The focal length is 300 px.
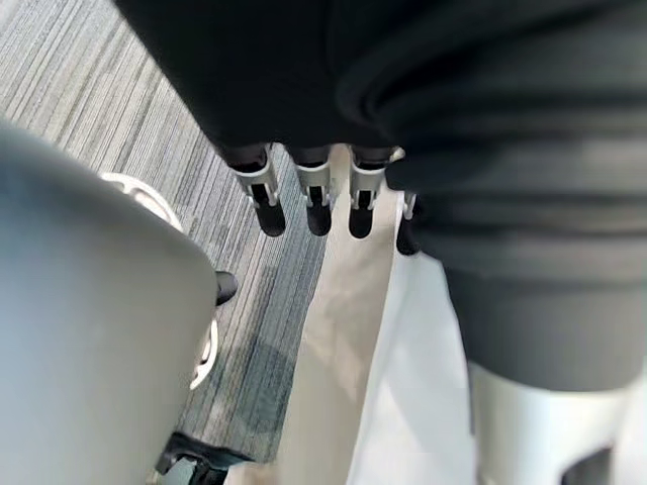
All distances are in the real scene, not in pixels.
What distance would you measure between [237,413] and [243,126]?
643 mm

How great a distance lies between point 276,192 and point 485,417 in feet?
0.378

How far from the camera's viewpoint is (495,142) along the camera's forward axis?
51 millimetres

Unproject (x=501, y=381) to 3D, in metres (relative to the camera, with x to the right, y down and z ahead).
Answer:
(0.039, 0.029, 0.070)

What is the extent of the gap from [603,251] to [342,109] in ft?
0.186

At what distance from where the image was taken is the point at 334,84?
2.46 inches

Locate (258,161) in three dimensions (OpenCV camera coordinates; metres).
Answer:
(-0.028, -0.035, 0.116)

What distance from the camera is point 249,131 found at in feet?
0.266

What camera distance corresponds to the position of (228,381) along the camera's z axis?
598 millimetres

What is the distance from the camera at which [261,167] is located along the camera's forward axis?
0.122 m

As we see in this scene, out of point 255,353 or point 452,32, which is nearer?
point 452,32

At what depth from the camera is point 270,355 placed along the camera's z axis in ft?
2.064

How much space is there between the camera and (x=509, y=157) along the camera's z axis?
1.99 inches

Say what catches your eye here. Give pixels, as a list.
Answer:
- striped floor [120, 102]

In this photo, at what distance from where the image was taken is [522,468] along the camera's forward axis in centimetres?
7.4

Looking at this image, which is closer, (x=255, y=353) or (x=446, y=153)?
(x=446, y=153)

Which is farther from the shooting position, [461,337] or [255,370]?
[255,370]
